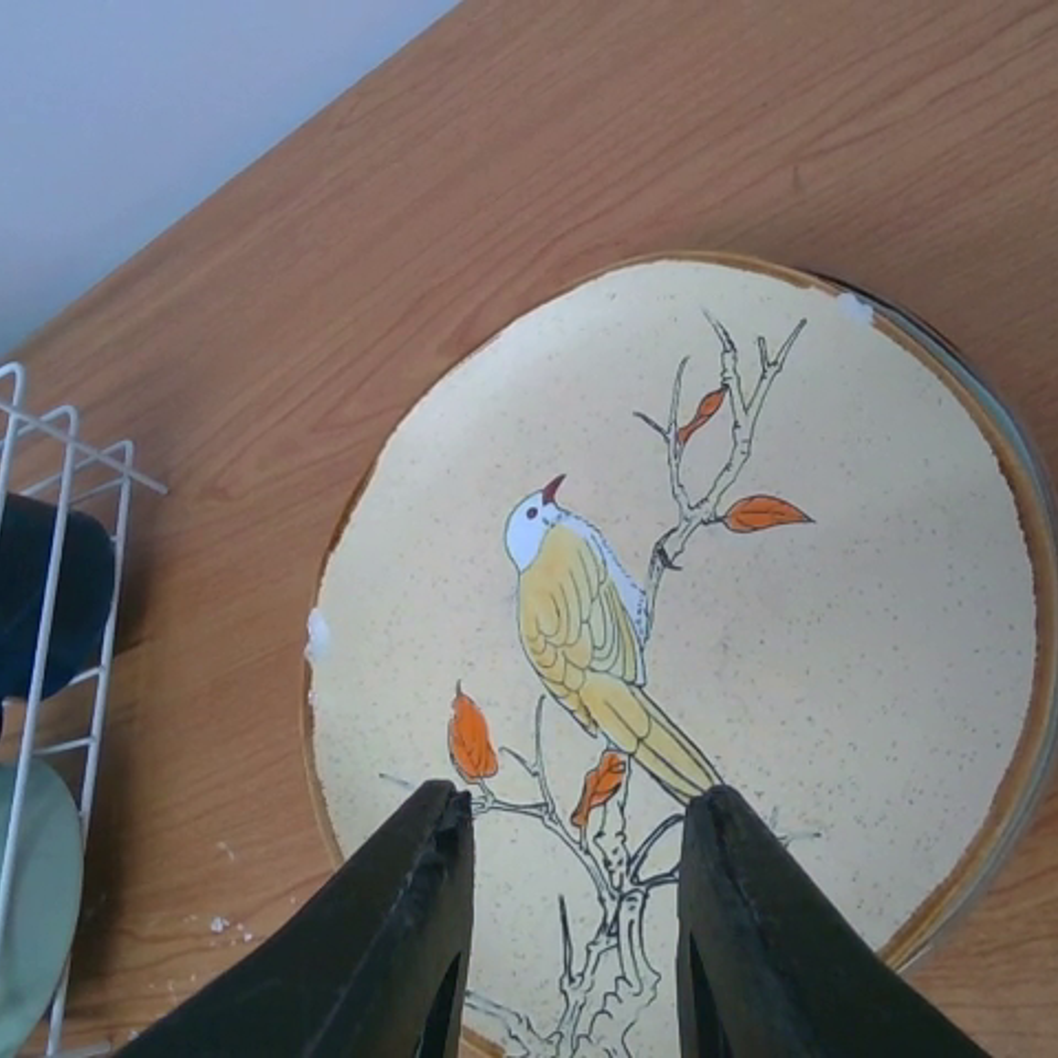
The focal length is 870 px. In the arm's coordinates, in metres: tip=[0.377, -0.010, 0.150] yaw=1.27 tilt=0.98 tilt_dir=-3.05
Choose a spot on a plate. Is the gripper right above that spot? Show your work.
Plate: at (713, 527)
Spot straight below the gripper: (834, 847)
Offset right in the image ~ -0.024 m
Offset up in the image ~ 0.076 m
Image right, in the arm's axes = (cos(yaw), sin(yaw)) = (cos(1.27), sin(1.27)) = (0.296, 0.955)
Image up, in the arm's axes = (-sin(yaw), cos(yaw)) = (-0.955, 0.296)
Move = offset right * image right + offset up * image up = -0.024 * (0.296, 0.955) + 0.076 * (-0.955, 0.296) = (-0.080, 0.000) m
New position = tip + move = (0.377, -0.010) + (-0.080, 0.000) = (0.297, -0.010) m
Length of the move = sqrt((-0.080)**2 + 0.000**2) = 0.080 m
Lined up (within 0.02 m)? 0.080 >= 0.02, so no
